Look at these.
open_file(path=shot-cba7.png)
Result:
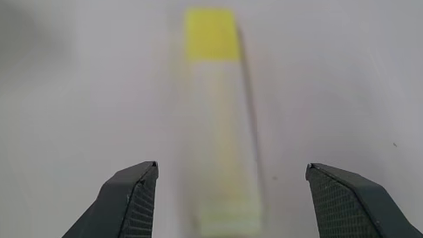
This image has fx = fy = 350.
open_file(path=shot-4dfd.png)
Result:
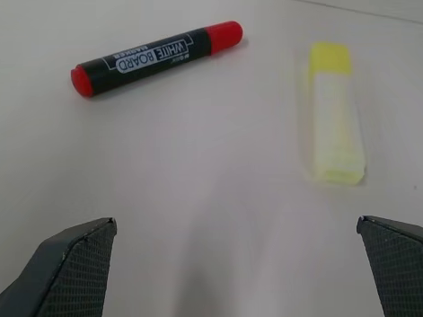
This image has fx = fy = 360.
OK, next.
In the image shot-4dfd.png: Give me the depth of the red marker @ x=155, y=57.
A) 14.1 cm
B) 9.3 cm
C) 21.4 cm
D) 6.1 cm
C
